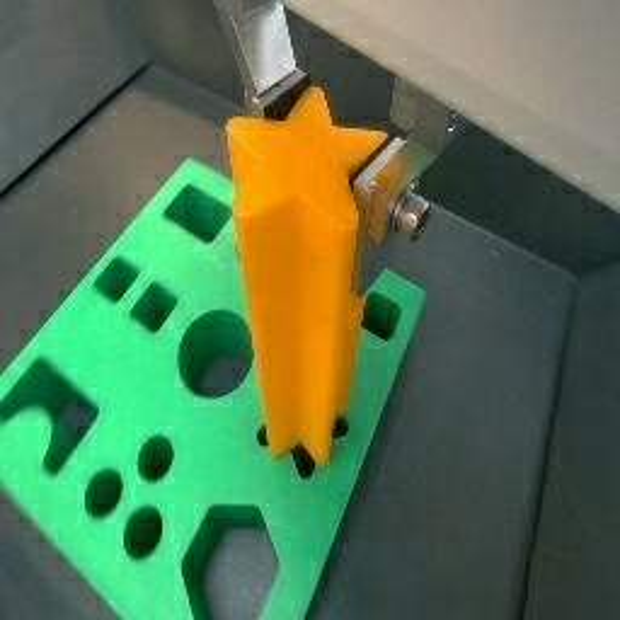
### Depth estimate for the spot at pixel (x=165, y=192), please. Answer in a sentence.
The spot at pixel (x=165, y=192) appears at a camera distance of 32.4 cm.

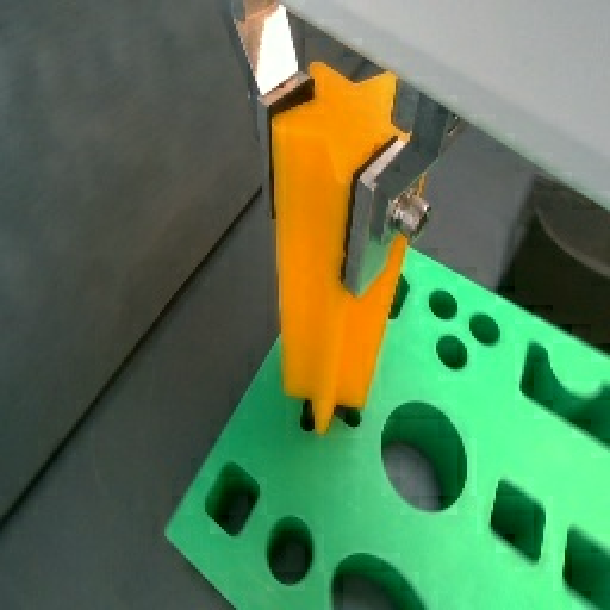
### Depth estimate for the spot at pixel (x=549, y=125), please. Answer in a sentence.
The spot at pixel (x=549, y=125) appears at a camera distance of 6.5 cm.

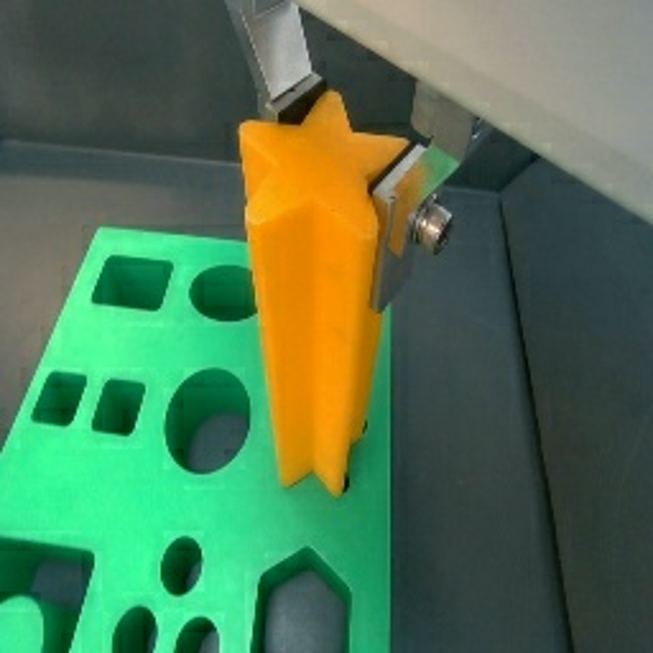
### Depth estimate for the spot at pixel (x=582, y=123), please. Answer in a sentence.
The spot at pixel (x=582, y=123) appears at a camera distance of 6.4 cm.

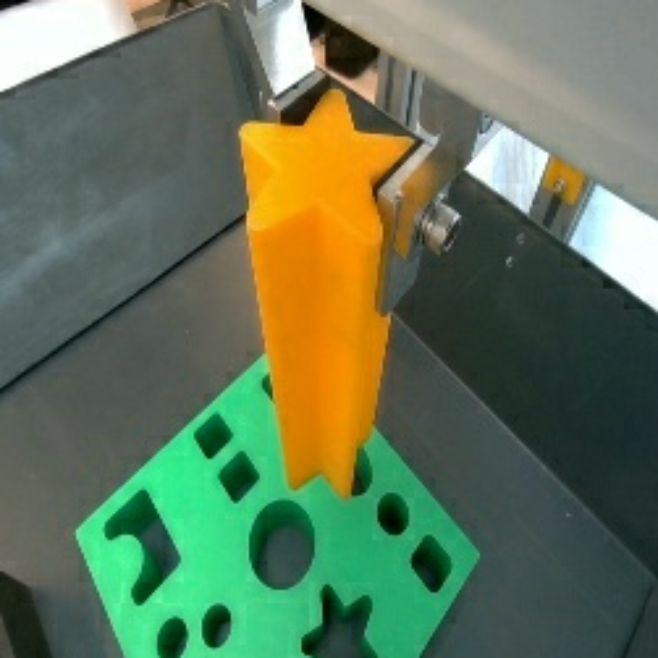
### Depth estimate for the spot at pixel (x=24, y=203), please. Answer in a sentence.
The spot at pixel (x=24, y=203) appears at a camera distance of 44.2 cm.

